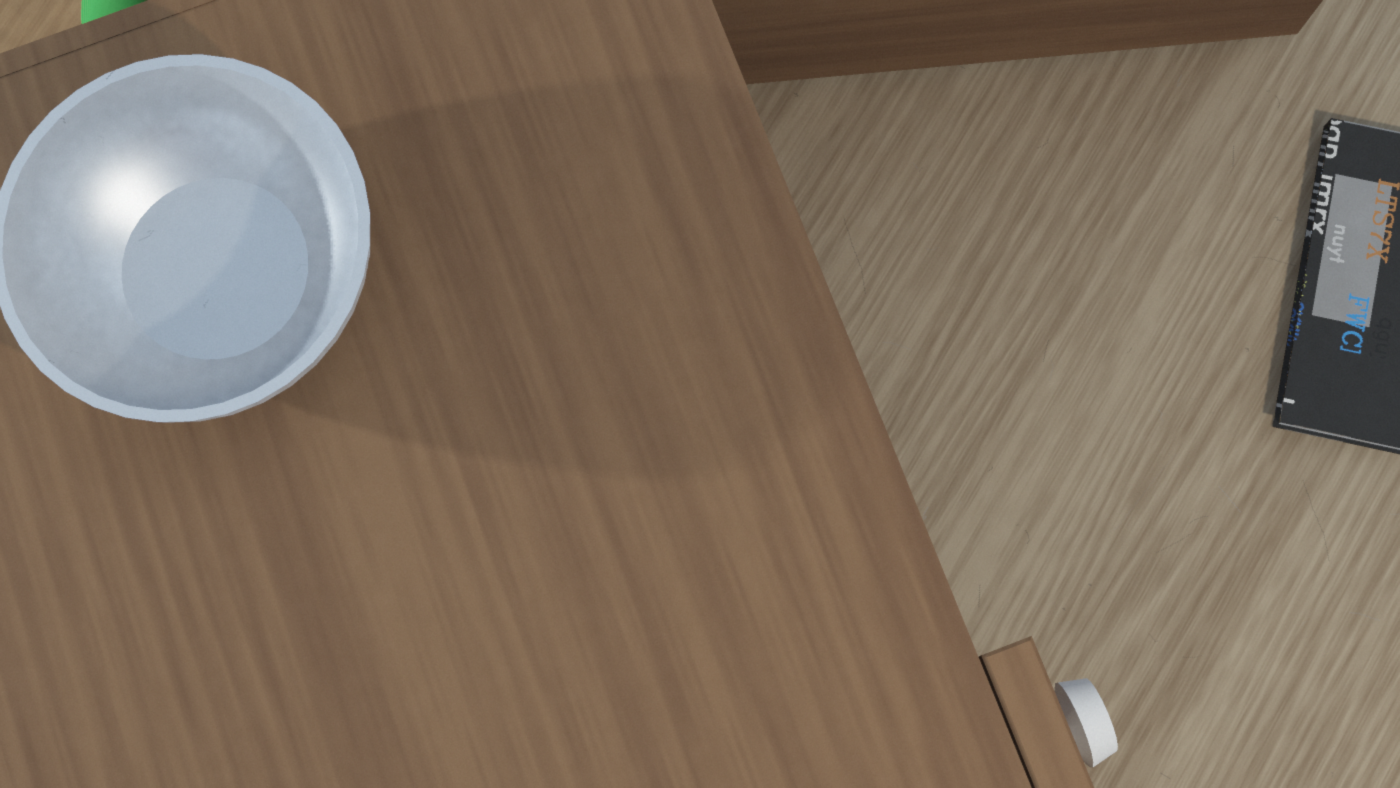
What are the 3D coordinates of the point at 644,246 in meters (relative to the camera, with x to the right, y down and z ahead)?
(-0.015, -0.040, 0.505)

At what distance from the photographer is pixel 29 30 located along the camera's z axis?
5.216 feet

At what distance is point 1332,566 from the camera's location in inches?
27.25

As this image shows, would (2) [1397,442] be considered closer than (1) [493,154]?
No

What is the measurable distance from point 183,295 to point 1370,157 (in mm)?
449

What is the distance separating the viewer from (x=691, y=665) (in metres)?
0.483

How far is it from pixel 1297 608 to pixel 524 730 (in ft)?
1.105

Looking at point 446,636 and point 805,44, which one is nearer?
point 446,636

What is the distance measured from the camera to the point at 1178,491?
69.9cm

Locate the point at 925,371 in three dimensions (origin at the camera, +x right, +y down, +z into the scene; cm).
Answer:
(8.5, -0.9, 71.0)

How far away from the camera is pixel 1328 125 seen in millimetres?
718

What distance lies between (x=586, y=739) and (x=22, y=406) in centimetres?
17.5

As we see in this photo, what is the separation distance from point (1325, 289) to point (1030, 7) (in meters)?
0.154

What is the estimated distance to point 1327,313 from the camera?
70.0 cm

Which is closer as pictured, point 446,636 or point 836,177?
point 446,636

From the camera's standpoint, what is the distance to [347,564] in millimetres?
490

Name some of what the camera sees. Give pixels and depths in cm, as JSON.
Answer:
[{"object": "bowl", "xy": [182, 239], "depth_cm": 50.4}]

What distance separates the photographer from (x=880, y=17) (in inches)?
26.61
